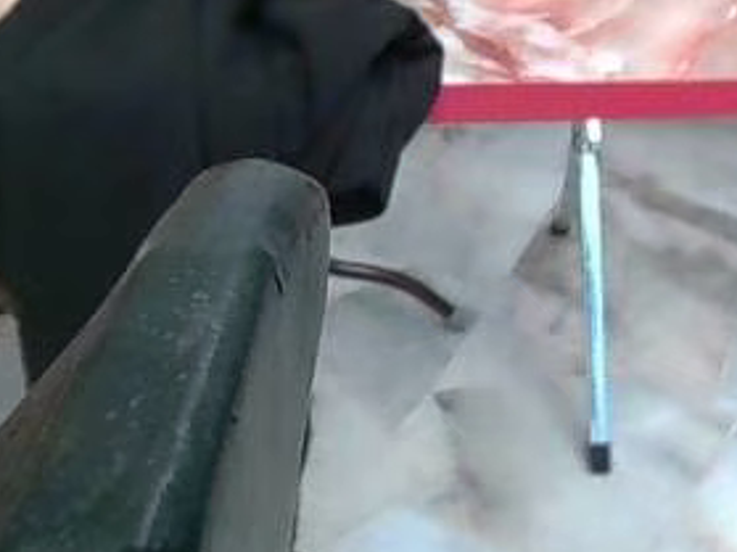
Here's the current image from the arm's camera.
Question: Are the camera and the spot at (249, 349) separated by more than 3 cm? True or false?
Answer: true

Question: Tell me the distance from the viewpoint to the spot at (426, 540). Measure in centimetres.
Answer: 115 cm

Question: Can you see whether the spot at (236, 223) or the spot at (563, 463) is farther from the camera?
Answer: the spot at (563, 463)

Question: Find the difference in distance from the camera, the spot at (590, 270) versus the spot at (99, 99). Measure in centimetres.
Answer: 78 cm

